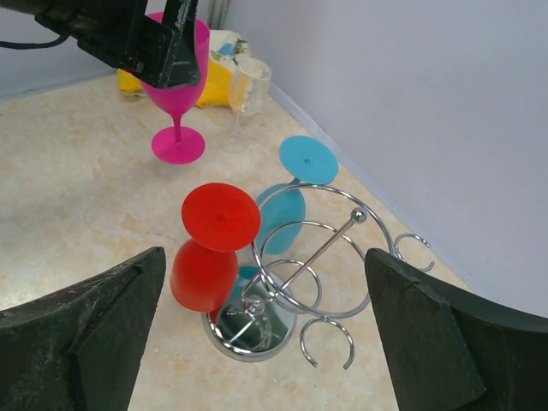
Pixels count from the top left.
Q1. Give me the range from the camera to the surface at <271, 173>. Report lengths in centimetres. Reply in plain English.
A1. Close to 69.1cm.

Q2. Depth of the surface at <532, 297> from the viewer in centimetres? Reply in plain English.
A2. It's roughly 63.7cm from the lens.

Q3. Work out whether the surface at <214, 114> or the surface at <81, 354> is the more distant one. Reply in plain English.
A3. The surface at <214, 114>, by depth.

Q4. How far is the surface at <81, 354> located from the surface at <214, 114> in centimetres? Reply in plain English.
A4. I'd say 69.6cm.

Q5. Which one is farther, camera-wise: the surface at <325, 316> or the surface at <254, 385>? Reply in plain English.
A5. It's the surface at <254, 385>.

